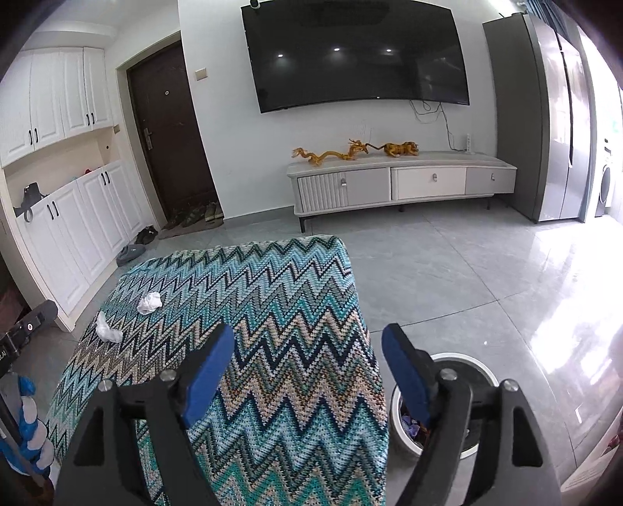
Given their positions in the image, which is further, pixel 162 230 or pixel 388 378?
pixel 162 230

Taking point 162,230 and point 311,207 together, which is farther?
point 162,230

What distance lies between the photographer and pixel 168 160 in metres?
2.05

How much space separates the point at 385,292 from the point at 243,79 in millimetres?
1580

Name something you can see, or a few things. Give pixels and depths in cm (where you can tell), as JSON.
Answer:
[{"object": "grey tiled floor", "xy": [467, 273], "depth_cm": 98.9}, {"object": "dark fridge", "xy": [545, 117]}, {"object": "white trash bin", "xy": [463, 360], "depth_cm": 41.7}, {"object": "door", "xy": [168, 129], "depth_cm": 186.1}, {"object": "TV cabinet", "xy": [401, 181], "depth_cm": 139.0}]

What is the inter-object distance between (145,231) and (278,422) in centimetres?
255.2

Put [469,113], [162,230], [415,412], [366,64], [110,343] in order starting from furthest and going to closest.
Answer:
1. [162,230]
2. [469,113]
3. [366,64]
4. [110,343]
5. [415,412]

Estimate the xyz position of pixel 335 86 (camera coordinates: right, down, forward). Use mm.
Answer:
(178, -1140, 1237)

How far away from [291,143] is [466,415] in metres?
1.69

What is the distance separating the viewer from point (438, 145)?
4.889 ft

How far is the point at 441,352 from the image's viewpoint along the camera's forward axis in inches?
27.61

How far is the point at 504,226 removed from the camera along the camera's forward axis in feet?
4.12

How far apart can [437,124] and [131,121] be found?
113.25 inches

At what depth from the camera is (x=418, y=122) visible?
55.09 inches

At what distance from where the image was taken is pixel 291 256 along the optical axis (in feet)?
1.57

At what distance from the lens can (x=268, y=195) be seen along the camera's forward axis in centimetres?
171.9

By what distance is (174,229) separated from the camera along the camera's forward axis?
2116mm

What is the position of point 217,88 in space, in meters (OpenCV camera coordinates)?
(-0.627, -1.201, 1.240)
